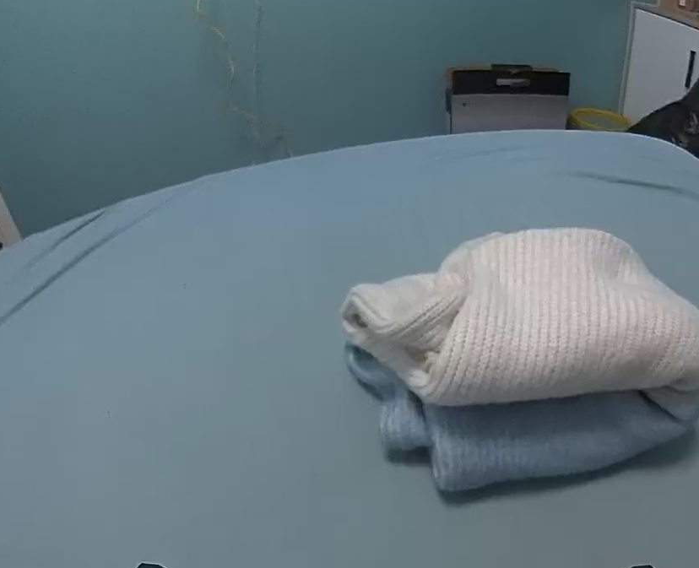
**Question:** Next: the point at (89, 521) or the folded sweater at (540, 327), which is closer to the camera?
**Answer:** the folded sweater at (540, 327)

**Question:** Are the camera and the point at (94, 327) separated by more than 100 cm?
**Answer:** no

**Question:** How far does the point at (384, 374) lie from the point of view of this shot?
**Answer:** about 49.2 cm

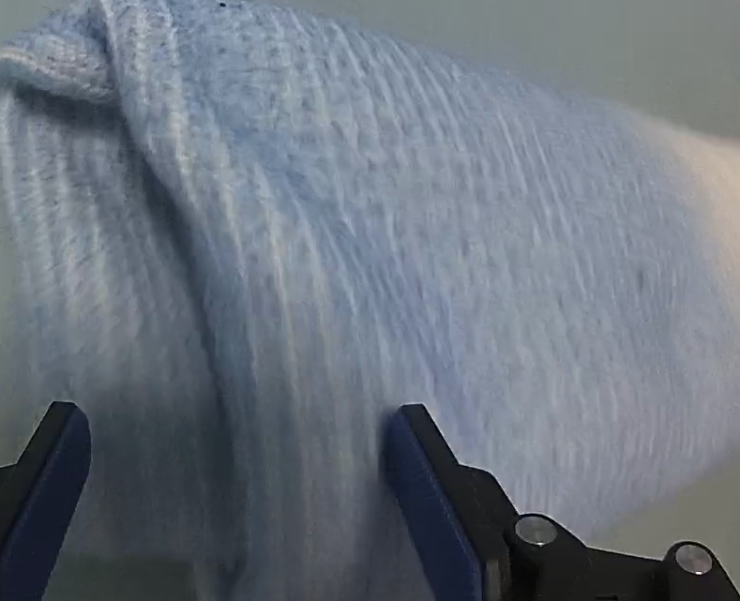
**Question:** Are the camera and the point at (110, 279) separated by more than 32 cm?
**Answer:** no

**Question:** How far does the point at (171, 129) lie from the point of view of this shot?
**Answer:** about 13.1 cm

